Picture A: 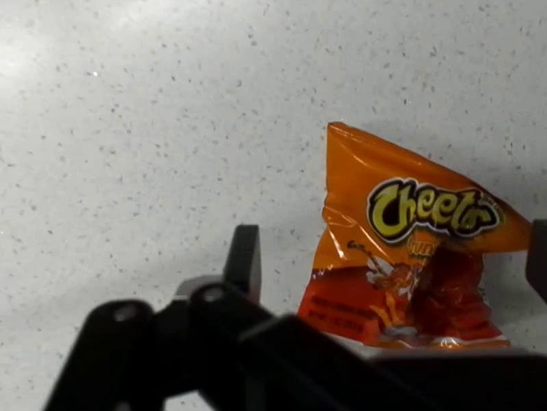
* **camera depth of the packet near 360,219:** 0.26 m
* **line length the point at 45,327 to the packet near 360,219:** 0.20 m
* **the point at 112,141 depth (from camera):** 0.29 m
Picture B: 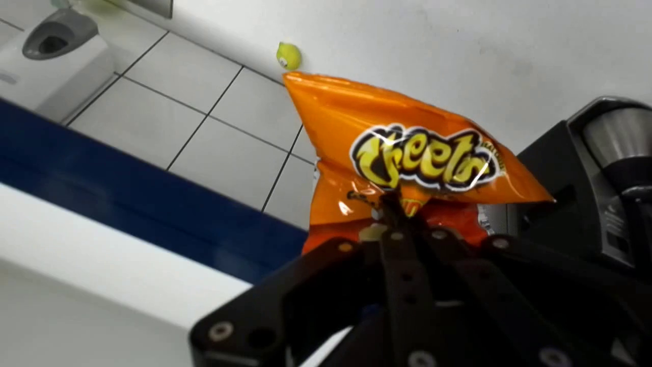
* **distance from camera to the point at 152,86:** 0.83 m
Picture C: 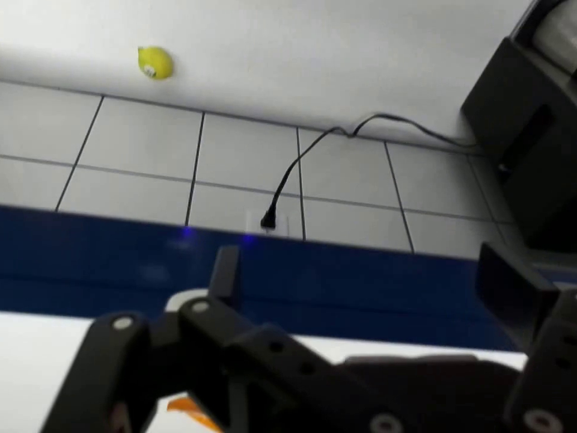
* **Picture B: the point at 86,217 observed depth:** 0.31 m
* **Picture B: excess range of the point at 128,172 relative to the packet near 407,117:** 0.20 m
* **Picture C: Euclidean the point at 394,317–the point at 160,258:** 0.16 m
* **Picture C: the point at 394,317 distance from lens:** 0.29 m
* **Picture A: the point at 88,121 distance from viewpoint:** 0.29 m
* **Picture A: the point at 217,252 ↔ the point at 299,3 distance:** 0.15 m
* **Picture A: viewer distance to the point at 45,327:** 0.31 m
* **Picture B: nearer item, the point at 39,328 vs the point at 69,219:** The point at 69,219
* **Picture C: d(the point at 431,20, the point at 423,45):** 0.05 m
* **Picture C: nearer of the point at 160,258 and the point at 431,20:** The point at 160,258
